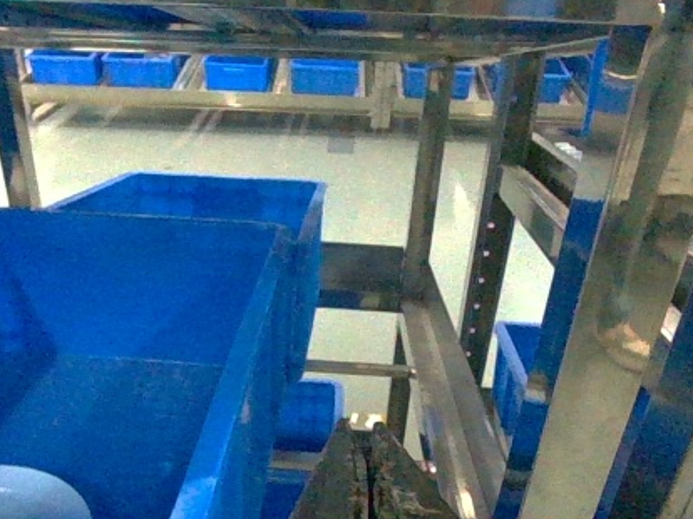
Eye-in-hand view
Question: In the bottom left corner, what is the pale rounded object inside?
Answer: The pale rounded object is inside a large blue bin.

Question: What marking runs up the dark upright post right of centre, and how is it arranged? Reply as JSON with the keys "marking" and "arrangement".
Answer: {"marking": "small holes or dots", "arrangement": "vertical line"}

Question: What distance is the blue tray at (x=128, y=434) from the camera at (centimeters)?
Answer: 59.1

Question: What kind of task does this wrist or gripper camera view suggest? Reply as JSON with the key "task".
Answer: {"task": "handling items or bins at a storage rack"}

